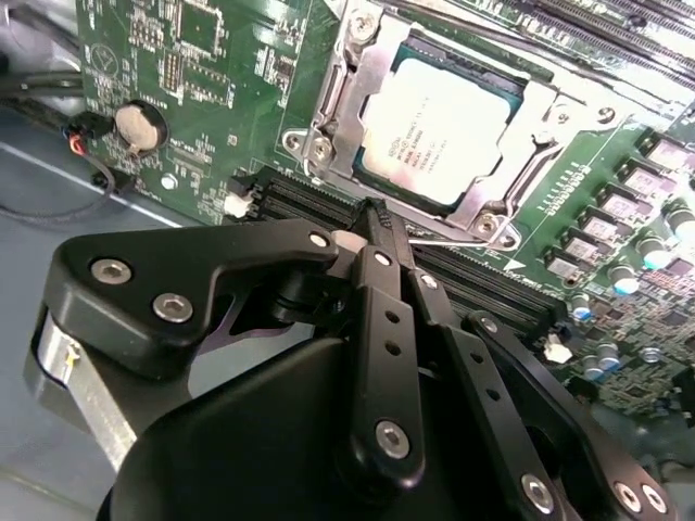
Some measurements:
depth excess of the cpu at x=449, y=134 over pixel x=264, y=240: 42 millimetres.
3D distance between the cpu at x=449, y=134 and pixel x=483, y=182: 23 millimetres.
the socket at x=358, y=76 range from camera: 144 millimetres.
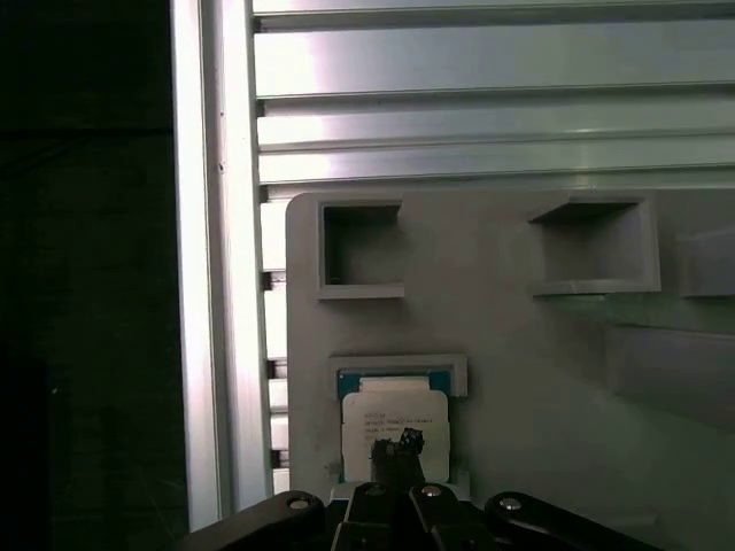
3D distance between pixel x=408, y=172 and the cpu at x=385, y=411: 107 millimetres.
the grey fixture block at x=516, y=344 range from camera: 201 millimetres.
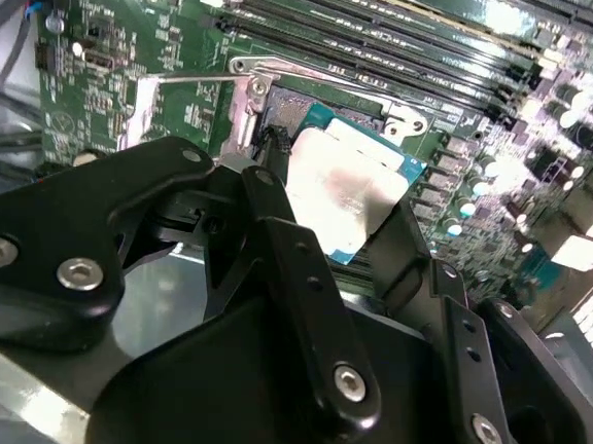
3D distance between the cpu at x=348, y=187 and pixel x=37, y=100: 191 millimetres.
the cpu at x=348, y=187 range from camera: 151 millimetres.
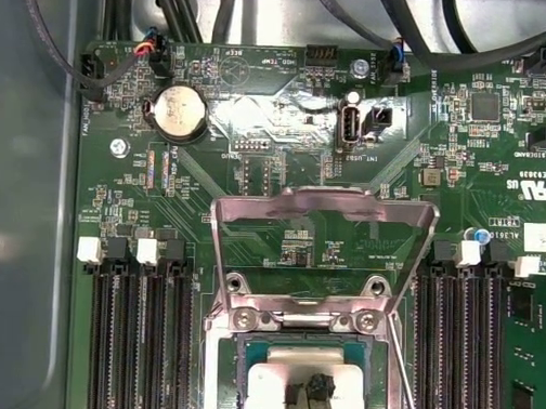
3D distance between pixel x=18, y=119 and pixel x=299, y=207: 93 millimetres.
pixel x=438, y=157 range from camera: 172 millimetres.
